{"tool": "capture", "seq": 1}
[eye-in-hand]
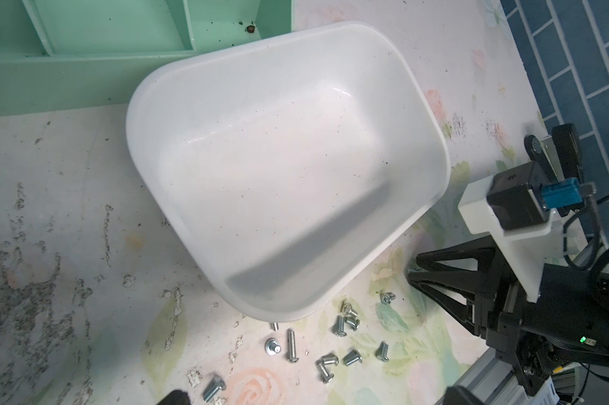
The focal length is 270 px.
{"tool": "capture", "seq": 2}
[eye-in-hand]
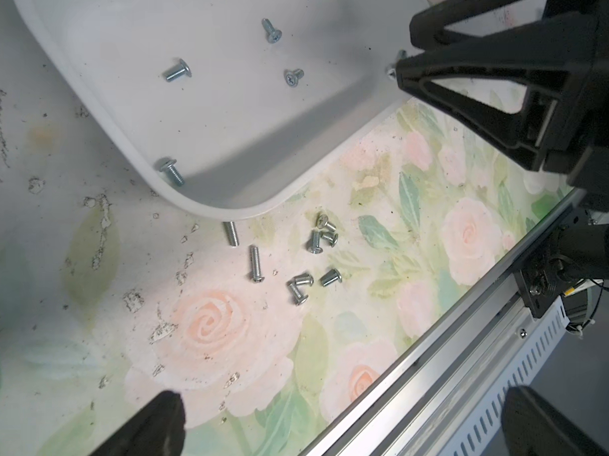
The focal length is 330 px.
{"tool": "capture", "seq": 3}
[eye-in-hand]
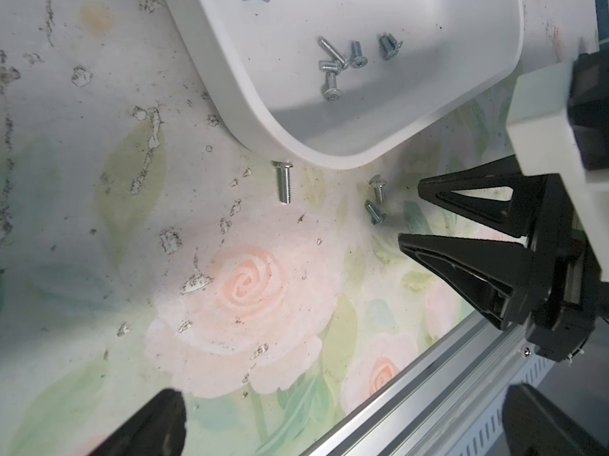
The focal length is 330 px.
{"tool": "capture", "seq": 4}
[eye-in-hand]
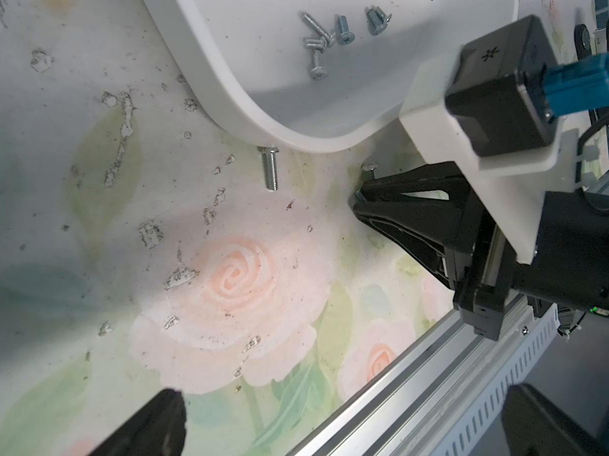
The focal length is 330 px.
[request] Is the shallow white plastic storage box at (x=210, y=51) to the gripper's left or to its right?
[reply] Left.
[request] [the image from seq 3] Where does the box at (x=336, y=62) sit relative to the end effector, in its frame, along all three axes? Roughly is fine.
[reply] Left by 1cm, up by 6cm, forward by 17cm.
